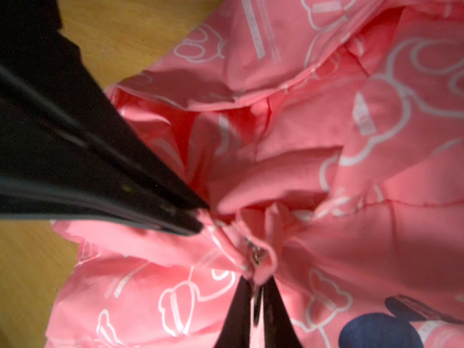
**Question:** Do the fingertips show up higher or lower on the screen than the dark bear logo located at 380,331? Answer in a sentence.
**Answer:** The fingertips are higher in the 2D image.

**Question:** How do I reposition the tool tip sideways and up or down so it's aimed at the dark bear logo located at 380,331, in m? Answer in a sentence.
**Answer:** It needs 0.070 meters to the right and 0.031 meters down.

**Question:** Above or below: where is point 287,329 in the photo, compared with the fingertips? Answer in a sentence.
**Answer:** Point 287,329 appears below the fingertips in the photo.

